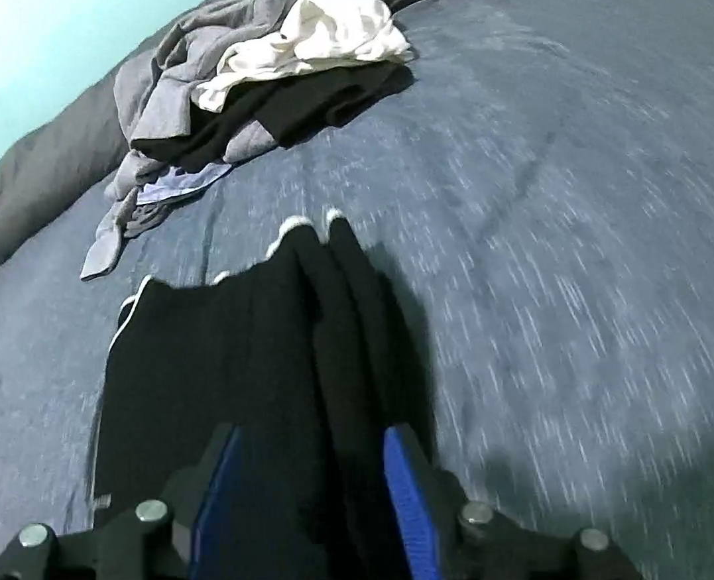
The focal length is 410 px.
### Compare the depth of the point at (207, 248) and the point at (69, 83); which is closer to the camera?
the point at (207, 248)

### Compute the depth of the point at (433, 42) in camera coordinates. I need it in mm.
approximately 462 millimeters

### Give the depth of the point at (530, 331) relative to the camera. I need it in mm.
approximately 192 millimeters

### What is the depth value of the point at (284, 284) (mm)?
approximately 212 millimeters

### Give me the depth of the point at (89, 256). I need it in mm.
approximately 475 millimeters

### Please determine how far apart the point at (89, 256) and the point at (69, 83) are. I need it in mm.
approximately 786 millimeters

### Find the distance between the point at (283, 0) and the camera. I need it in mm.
approximately 427 millimeters

